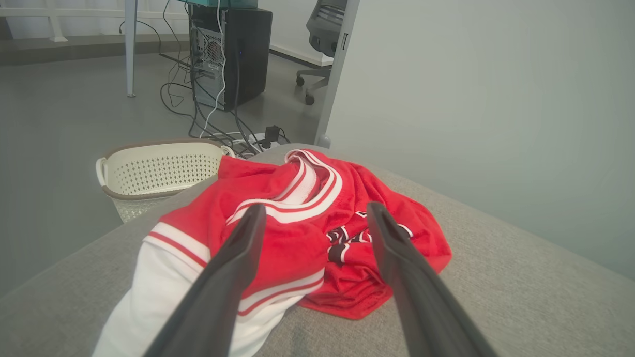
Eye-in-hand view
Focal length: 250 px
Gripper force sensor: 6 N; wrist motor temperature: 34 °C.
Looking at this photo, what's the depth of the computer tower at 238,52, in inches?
49.0 inches

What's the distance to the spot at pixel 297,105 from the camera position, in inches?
75.2 inches

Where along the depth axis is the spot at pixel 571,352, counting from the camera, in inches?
6.8 inches

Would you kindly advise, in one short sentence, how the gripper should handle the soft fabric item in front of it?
Pinch a fold of the fabric gently and lift it slowly so it doesn't snag or slip.

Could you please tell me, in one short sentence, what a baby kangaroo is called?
A baby kangaroo is called a joey.

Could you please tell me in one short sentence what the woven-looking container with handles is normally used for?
It is normally used for holding or carrying things such as laundry.

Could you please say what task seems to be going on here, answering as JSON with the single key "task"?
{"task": "handling a red and white garment, perhaps to pick it up or fold it"}

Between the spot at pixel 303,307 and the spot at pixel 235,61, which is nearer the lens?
The spot at pixel 303,307

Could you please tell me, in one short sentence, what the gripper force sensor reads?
The gripper force sensor reads 6 N.

